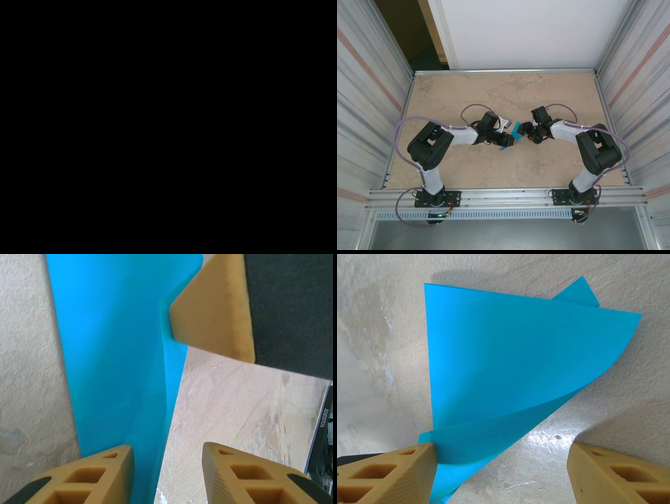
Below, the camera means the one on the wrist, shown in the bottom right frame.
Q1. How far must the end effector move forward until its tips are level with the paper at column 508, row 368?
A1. About 1.7 cm.

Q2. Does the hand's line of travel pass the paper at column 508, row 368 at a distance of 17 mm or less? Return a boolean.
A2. false

